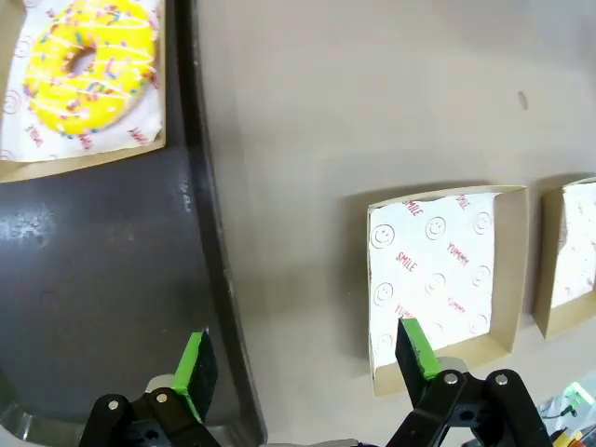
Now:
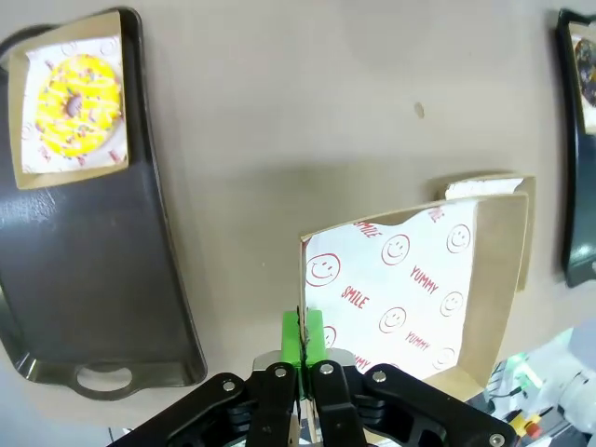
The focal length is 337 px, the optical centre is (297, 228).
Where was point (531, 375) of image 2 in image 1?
[582, 393]
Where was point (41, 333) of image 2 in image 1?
[31, 383]
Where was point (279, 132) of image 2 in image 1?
[376, 113]
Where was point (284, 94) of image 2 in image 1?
[381, 64]
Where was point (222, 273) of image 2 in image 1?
[291, 308]
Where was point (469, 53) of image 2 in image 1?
[558, 43]
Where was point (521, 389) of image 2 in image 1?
[572, 408]
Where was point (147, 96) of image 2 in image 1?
[191, 54]
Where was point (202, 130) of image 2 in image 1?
[271, 105]
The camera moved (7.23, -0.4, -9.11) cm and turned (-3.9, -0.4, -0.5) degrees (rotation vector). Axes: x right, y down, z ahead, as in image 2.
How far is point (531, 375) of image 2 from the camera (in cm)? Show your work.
In image 1: (582, 393)
Lens distortion: too large to triangulate
Depth ≈ 57.6 cm
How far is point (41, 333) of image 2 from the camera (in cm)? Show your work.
In image 1: (31, 383)
Lens distortion: too large to triangulate
Depth ≈ 32.3 cm
